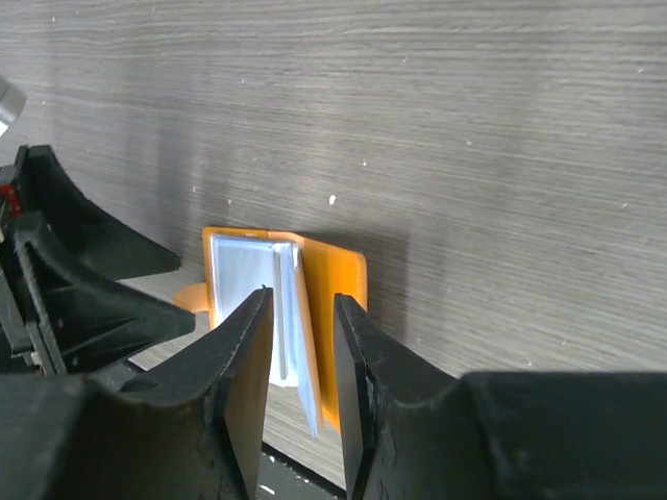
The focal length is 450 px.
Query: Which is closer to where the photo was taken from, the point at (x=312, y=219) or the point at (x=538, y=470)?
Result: The point at (x=538, y=470)
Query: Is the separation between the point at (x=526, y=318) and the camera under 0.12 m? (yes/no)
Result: No
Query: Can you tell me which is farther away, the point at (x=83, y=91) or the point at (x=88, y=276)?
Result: The point at (x=83, y=91)
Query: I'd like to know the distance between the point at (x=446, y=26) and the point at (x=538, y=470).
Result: Roughly 0.223 m
